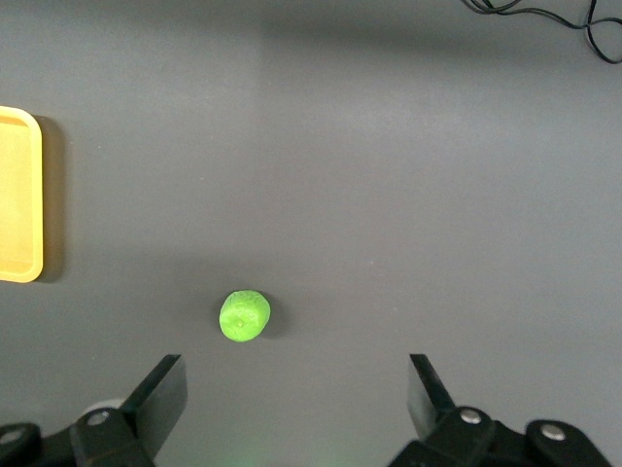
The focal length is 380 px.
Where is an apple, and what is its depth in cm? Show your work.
Pixel: (245, 315)
Edges: (219, 316), (270, 316)
Span in pixels = 270 - 219 = 51 px
Physical span ≈ 7.9 cm
Depth = focal length × physical span / span in pixels = 380 × 7.9 / 51 = 58.9 cm
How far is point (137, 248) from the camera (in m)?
0.604
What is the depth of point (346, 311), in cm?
61.3
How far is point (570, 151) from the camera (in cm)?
55.3
